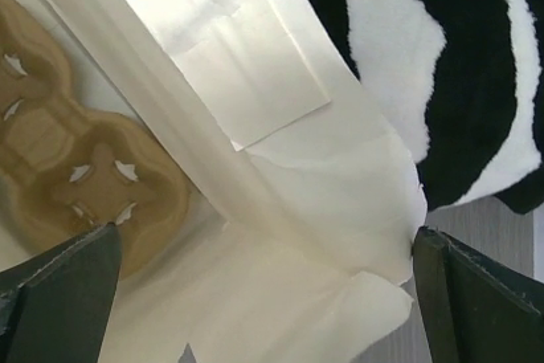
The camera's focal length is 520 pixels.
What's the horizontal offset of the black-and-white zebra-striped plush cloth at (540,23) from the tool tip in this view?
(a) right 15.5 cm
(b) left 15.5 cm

(a)

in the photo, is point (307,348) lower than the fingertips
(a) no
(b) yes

(b)

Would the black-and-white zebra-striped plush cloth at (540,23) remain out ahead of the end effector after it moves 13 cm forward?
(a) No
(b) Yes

(b)

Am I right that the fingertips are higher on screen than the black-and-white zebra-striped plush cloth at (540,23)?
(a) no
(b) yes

(a)

